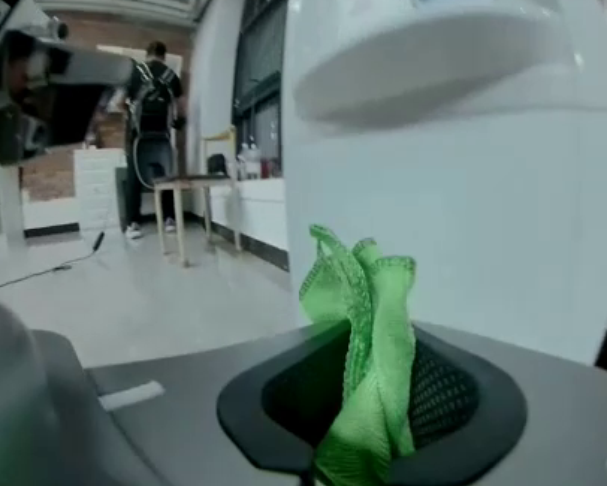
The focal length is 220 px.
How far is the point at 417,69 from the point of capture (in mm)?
97

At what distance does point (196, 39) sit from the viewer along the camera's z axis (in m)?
2.249

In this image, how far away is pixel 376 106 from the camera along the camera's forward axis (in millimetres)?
139

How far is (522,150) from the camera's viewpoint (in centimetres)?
7.5

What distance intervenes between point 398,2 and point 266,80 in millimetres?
1646

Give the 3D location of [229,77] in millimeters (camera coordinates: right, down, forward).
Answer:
(-797, -1513, 1856)

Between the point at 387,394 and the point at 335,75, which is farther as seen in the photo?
the point at 335,75

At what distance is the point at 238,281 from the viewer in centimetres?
91.5

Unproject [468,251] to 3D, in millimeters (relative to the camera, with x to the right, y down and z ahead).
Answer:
(100, 9, 115)

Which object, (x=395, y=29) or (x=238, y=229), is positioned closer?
(x=395, y=29)

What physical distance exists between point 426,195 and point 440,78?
0.248 feet

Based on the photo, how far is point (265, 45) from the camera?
55.24 inches

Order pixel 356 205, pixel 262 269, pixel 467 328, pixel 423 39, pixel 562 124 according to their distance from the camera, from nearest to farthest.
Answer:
1. pixel 562 124
2. pixel 423 39
3. pixel 467 328
4. pixel 356 205
5. pixel 262 269

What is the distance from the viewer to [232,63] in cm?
182.8

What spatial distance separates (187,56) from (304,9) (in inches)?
136.49

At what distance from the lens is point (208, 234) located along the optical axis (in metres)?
1.562

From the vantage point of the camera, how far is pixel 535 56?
4.9 cm

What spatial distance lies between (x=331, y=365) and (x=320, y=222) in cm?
14.8

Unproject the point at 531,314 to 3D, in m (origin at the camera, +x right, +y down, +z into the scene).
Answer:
(0.131, 0.050, 0.089)

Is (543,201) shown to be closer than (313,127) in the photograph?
Yes

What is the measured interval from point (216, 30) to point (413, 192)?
2630 millimetres

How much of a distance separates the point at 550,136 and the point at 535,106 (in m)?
0.019

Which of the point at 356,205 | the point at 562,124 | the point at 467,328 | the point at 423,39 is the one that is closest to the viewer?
the point at 562,124
